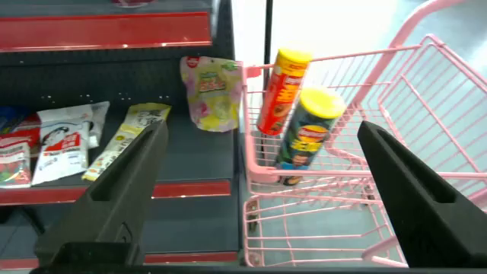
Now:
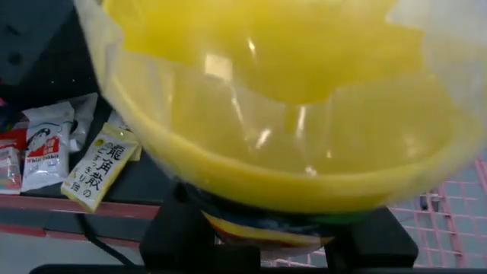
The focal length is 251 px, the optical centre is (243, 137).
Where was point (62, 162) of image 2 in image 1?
[83, 155]
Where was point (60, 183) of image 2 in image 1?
[82, 173]
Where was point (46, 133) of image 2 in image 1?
[64, 130]
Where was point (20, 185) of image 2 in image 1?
[31, 179]
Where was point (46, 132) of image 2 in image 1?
[65, 130]
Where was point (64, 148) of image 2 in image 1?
[84, 143]
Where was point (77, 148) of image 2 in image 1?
[97, 144]
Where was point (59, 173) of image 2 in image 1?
[81, 164]
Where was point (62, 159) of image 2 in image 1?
[83, 152]
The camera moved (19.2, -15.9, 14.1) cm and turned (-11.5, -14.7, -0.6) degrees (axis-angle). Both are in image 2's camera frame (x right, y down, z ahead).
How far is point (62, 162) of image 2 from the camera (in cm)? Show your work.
Match in image 1: (83, 155)
Lens distortion: small
Corrected for the turn = (83, 155) rotated by (11.5, 14.7, 0.6) degrees = (162, 104)
Parallax in x = 162 - 62 = 100 px
Pixels from centre = 162 - 243 = -81 px
Depth = (focal length * move right - pixels from centre * move ahead) / parallax = (251 * 19.2 - (-81) * 14.1) / 100 = (4819.2 - (-1142.1)) / 100 = 5961.3 / 100 = 59.6 cm
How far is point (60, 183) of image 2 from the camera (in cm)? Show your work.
Match in image 1: (82, 173)
Lens distortion: small
Corrected for the turn = (82, 173) rotated by (11.5, 14.7, 0.6) degrees = (162, 120)
Parallax in x = 162 - 60 = 102 px
Pixels from centre = 162 - 243 = -81 px
Depth = (focal length * move right - pixels from centre * move ahead) / parallax = (251 * 19.2 - (-81) * 14.1) / 102 = (4819.2 - (-1142.1)) / 102 = 5961.3 / 102 = 58.4 cm
